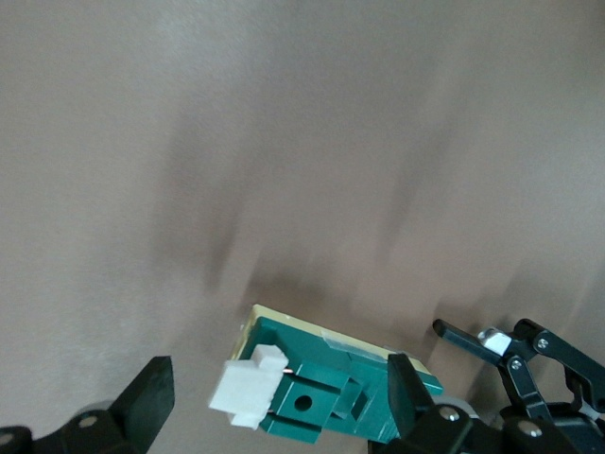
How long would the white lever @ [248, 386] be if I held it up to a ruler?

End to end, the white lever @ [248, 386] spans about 3.9 centimetres.

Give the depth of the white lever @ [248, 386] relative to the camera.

The white lever @ [248, 386] sits 16.0 centimetres from the camera.

